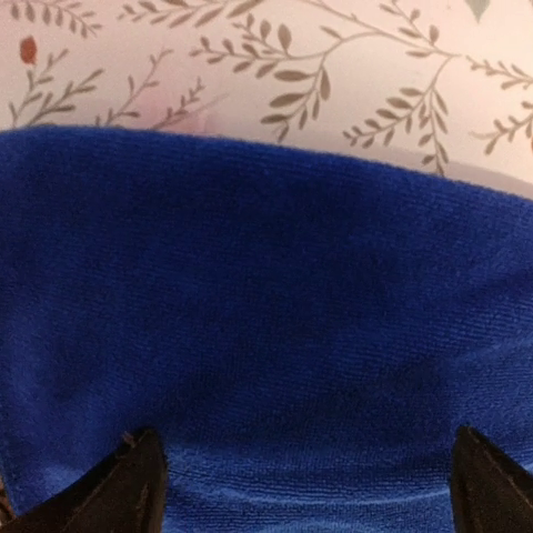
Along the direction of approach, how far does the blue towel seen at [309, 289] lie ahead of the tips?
1.6cm

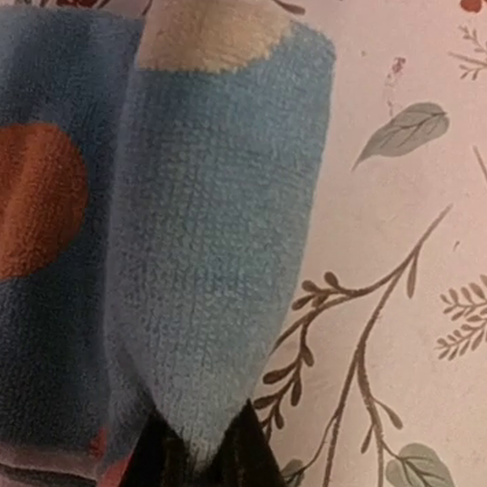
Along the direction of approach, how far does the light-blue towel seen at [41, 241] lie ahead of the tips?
2.7cm

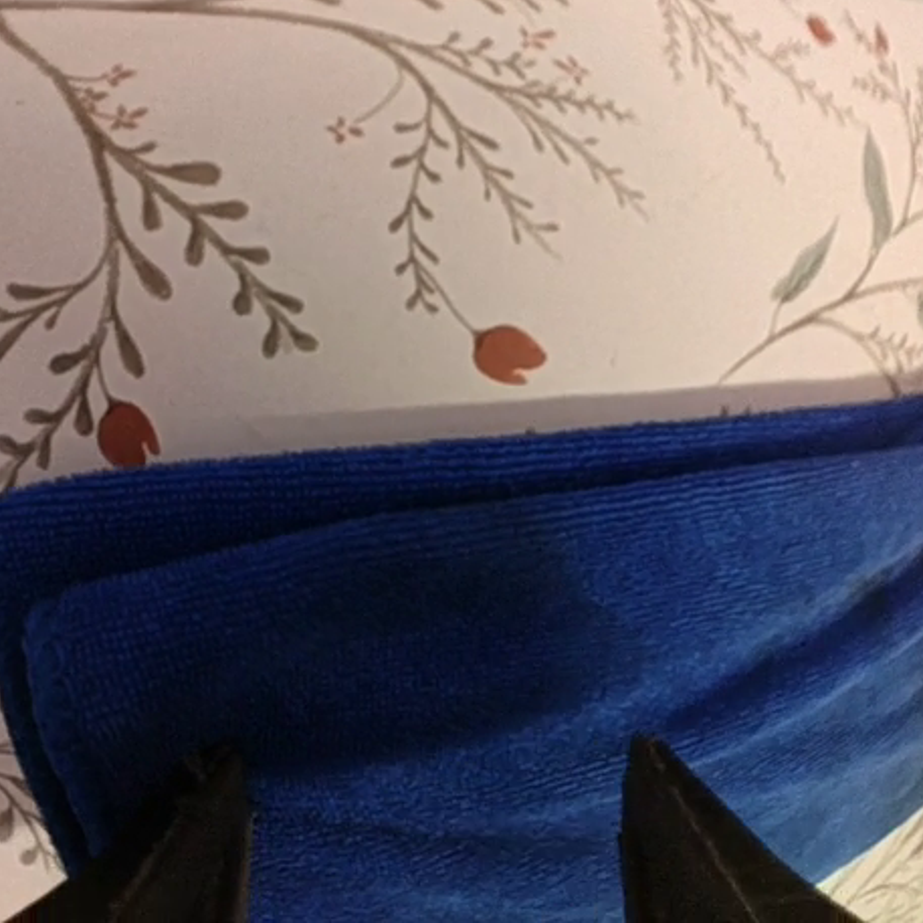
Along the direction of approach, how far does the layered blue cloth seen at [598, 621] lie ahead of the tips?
1.7cm

